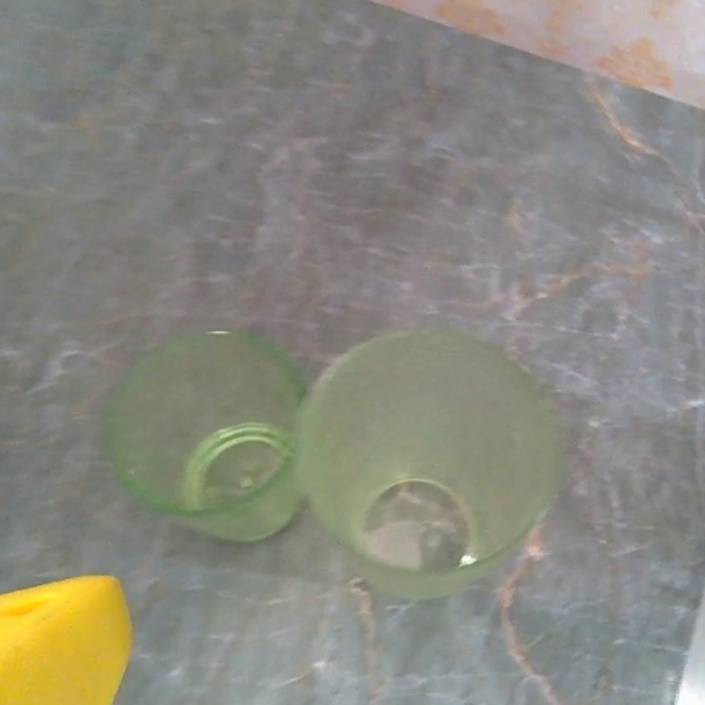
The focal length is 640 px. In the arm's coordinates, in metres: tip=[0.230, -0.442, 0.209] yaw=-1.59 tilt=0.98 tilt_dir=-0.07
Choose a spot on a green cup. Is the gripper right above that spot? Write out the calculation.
Green cup: at (430, 451)
Spot straight below the gripper: (400, 693)
Offset right in the picture: about 0.012 m
Offset up in the picture: about 0.095 m
Picture right, in the arm's axes = (cos(yaw), sin(yaw)) = (cos(-1.59), sin(-1.59)) = (-0.019, -1.000)
Picture up, in the arm's axes = (-sin(yaw), cos(yaw)) = (1.000, -0.019)
Move = offset right * picture right + offset up * picture up = 0.012 * (-0.019, -1.000) + 0.095 * (1.000, -0.019) = (0.095, -0.014) m
Target = tip + move = (0.230, -0.442) + (0.095, -0.014) = (0.325, -0.456) m
Length of the move = sqrt(0.095^2 + (-0.014)^2) = 0.096 m
Lined up (within 0.02 m)? 0.096 >= 0.02, so no
